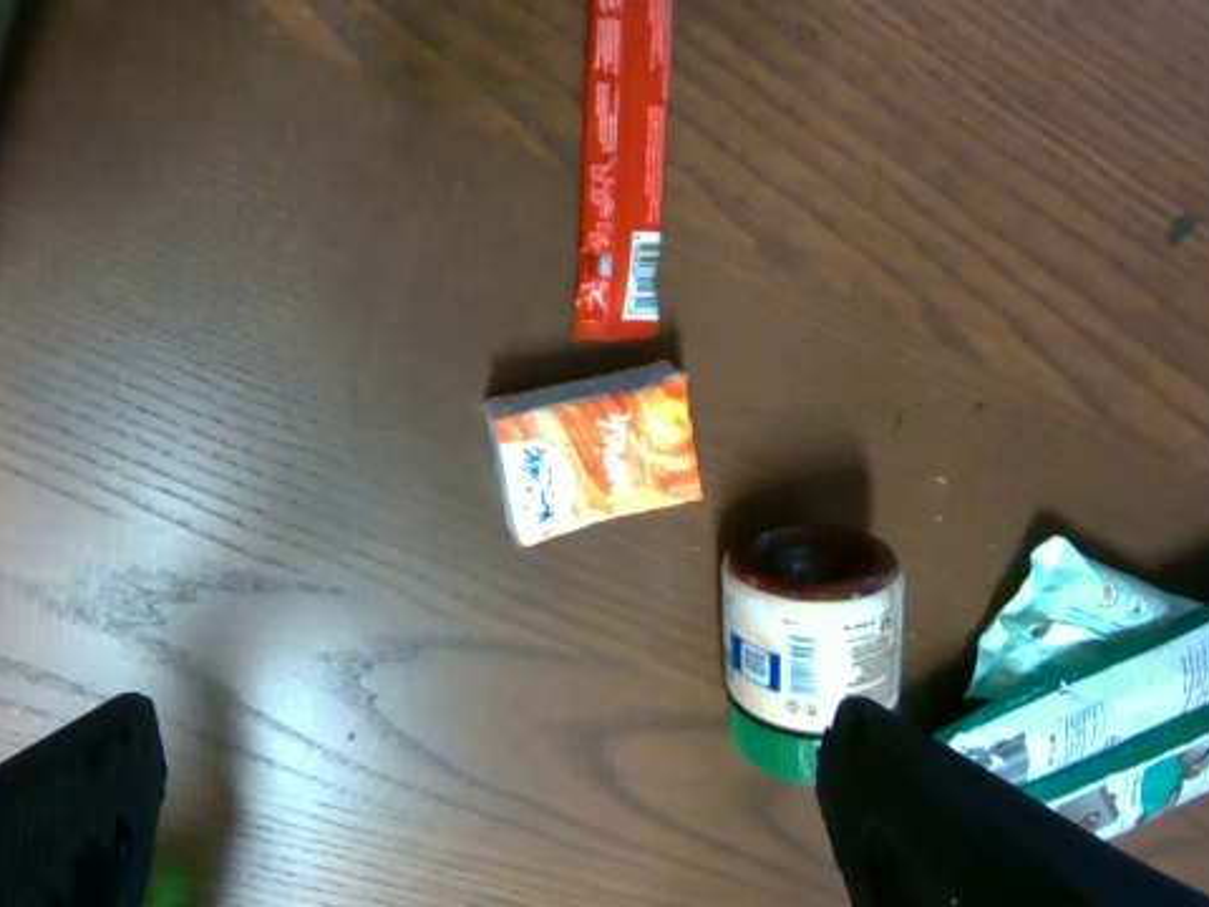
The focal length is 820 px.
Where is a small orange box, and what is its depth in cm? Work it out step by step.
Location: (593, 439)
Endpoints: (502, 474), (692, 433)
Apparent size = sqrt((692 - 502)^2 + (474 - 433)^2) = 194 px
Physical size ≈ 7.1 cm
Distance from the camera = focal length * physical size / apparent size = 820 * 7.1 / 194 = 30.0 cm
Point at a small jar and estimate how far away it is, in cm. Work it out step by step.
Location: (812, 580)
Endpoints: (812, 527), (812, 782)
Apparent size = 782 - 527 = 255 px
Physical size ≈ 9.9 cm
Distance from the camera = focal length * physical size / apparent size = 820 * 9.9 / 255 = 31.8 cm
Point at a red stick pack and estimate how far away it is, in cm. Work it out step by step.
Location: (605, 311)
Endpoints: (584, 168), (664, 171)
Apparent size = sqrt((664 - 584)^2 + (171 - 168)^2) = 80 px
Physical size ≈ 2.9 cm
Distance from the camera = focal length * physical size / apparent size = 820 * 2.9 / 80 = 29.7 cm
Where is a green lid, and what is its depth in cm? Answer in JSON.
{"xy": [777, 752], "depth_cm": 32.1}
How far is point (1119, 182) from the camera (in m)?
0.34
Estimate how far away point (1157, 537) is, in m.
0.39
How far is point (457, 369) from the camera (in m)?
0.31
